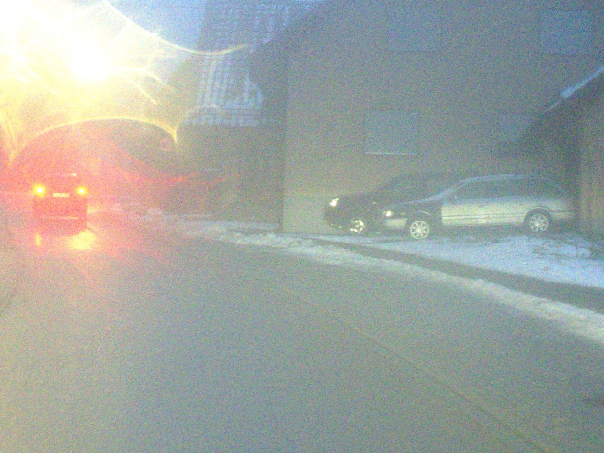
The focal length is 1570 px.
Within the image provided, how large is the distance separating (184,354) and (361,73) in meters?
28.5

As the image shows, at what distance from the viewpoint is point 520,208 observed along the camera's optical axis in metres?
35.8

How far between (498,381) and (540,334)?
3.99m

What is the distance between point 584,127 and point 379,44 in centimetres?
656

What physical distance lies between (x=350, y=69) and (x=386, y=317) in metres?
24.0

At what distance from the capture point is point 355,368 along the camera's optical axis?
12972 mm

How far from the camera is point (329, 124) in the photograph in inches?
1638

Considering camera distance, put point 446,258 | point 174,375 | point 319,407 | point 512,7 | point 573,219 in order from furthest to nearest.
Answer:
1. point 512,7
2. point 573,219
3. point 446,258
4. point 174,375
5. point 319,407

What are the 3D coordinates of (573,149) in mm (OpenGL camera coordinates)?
(6981, 1977, -40532)

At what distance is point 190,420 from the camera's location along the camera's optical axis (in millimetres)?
10007

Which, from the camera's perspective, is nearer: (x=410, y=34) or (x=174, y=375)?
(x=174, y=375)

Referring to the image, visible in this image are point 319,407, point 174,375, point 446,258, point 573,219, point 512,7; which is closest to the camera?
point 319,407

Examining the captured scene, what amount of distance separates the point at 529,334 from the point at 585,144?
883 inches

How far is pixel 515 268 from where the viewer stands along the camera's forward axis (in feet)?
86.5

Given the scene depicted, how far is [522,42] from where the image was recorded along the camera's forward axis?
41.4m

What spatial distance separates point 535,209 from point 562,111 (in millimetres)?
2578

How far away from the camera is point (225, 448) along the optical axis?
9126mm

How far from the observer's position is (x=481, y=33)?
136 feet

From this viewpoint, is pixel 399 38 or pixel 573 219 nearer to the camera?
pixel 573 219

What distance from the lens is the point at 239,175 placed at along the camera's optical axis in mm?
50280

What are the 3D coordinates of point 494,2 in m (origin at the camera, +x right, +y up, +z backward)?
(5.07, 5.84, -41.42)

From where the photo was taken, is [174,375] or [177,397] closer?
[177,397]

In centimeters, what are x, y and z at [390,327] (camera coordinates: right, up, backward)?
(94, -108, -1694)
